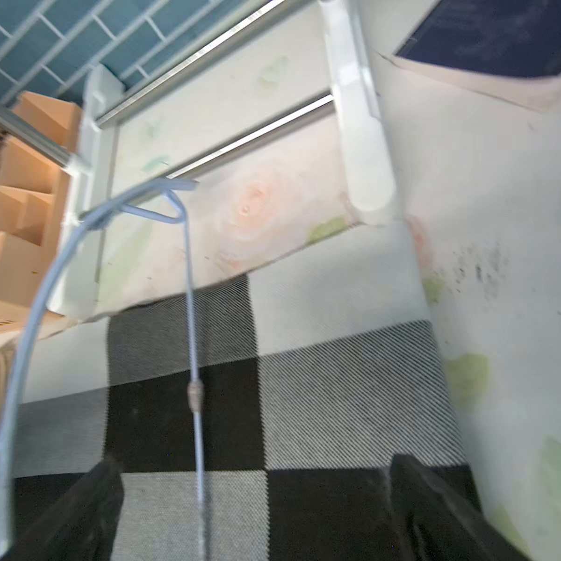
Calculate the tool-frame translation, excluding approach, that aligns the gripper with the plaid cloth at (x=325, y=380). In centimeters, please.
Right 5.4 cm and down 6.5 cm.
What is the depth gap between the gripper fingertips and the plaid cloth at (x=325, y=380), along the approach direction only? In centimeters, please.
11.1 cm.
